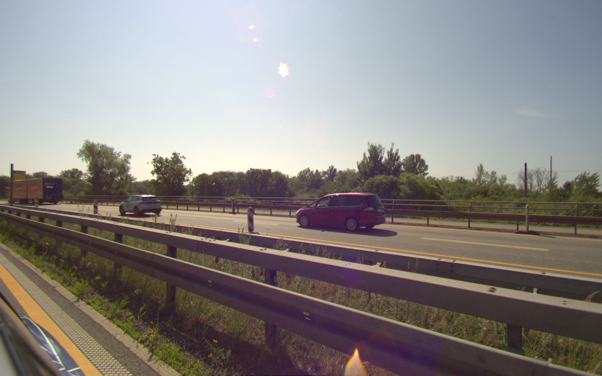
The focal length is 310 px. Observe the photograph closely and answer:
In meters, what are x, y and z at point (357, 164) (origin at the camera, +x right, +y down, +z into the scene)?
(5.54, -1.96, 28.14)

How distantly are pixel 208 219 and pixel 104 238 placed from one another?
12.1m

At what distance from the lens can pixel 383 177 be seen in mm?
24886

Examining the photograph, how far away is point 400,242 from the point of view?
1139cm

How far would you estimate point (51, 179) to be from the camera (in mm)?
48320

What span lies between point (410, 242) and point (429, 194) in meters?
12.2

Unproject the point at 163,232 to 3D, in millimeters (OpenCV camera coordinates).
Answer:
(-3737, 1259, 8825)

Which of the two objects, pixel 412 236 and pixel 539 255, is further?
pixel 412 236

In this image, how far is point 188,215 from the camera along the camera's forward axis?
86.8 ft

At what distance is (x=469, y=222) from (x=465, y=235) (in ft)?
9.55

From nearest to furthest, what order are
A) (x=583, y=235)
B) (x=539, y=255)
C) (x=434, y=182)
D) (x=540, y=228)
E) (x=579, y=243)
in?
(x=539, y=255) → (x=579, y=243) → (x=583, y=235) → (x=540, y=228) → (x=434, y=182)

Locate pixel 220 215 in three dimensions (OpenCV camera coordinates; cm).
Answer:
(-628, 229, 2606)

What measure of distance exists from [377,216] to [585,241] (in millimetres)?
7187

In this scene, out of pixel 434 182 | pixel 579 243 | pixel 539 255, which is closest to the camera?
pixel 539 255

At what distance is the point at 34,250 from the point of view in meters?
7.62

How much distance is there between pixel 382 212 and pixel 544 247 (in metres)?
5.49

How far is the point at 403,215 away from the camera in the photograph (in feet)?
42.8

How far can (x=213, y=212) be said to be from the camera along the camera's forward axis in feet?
97.4

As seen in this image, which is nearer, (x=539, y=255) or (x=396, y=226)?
(x=539, y=255)

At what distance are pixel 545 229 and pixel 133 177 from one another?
68197mm

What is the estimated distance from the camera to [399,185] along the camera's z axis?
956 inches

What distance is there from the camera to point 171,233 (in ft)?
31.3
